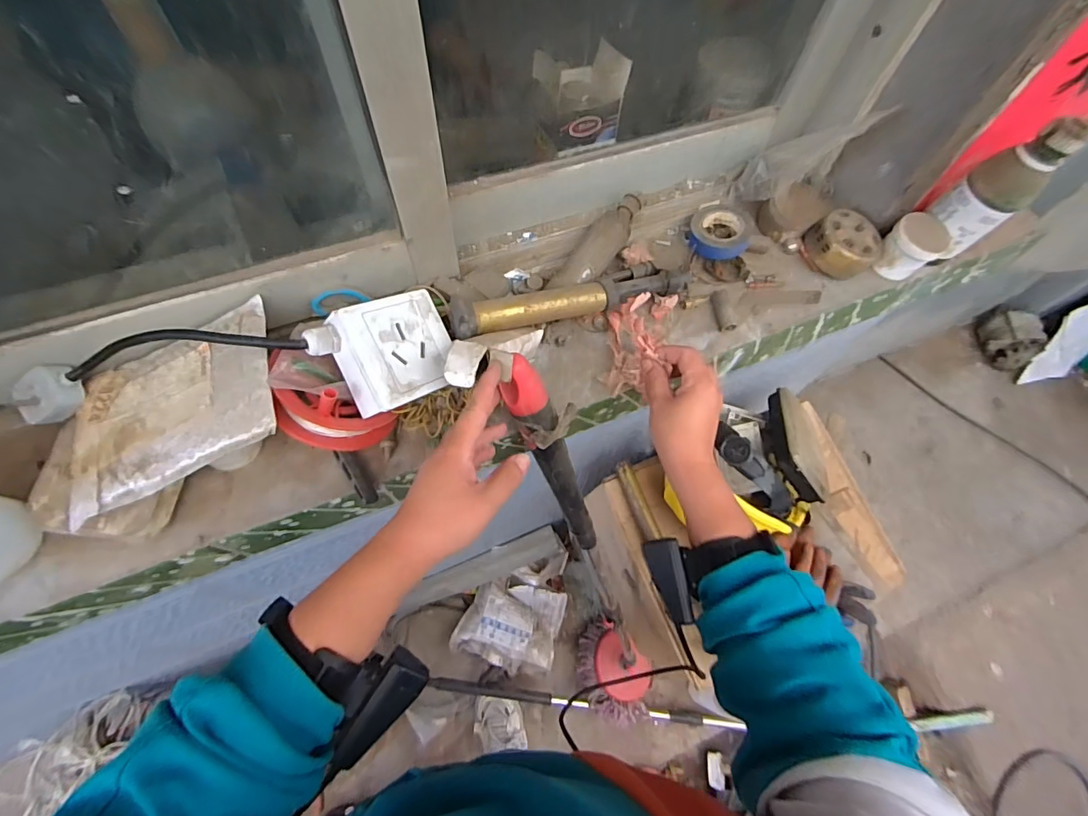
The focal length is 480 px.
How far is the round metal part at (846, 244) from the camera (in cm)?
55.4
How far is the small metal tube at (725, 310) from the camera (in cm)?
52.5
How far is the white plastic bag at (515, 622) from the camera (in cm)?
120.4
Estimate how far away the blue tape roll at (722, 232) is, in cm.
54.8
